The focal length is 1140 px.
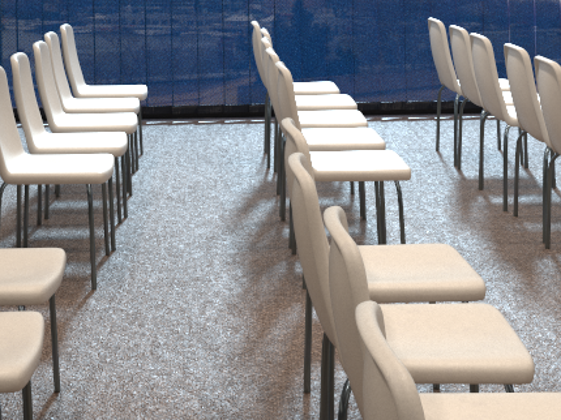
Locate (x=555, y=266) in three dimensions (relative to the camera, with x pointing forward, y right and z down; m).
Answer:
(5.26, 1.18, 0.22)

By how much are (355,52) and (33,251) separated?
572cm

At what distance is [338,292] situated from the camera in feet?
7.46

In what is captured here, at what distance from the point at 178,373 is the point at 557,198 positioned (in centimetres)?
312

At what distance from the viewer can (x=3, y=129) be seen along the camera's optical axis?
5.10 meters

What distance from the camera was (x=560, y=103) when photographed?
498 centimetres

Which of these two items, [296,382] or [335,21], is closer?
[296,382]

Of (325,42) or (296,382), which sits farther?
(325,42)

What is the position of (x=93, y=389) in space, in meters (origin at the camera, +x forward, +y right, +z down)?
(3.91, -0.61, 0.56)

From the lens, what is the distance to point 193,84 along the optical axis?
358 inches

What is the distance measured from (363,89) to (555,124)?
418 centimetres

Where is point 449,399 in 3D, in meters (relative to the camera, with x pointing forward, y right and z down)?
(2.61, 0.35, 0.38)

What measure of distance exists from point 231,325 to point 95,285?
2.37 ft

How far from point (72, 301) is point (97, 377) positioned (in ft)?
2.66

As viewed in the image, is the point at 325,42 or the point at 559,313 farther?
the point at 325,42

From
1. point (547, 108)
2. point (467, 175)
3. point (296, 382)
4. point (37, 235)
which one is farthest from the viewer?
point (467, 175)

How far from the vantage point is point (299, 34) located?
357 inches

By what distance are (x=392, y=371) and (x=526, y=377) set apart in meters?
1.29

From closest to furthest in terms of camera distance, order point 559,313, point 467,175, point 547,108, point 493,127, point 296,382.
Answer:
1. point 296,382
2. point 559,313
3. point 547,108
4. point 467,175
5. point 493,127

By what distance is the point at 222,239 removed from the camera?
569 centimetres

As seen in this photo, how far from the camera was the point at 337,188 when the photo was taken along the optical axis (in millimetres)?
6753

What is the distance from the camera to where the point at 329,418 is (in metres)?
3.38

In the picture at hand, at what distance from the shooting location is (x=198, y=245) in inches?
219
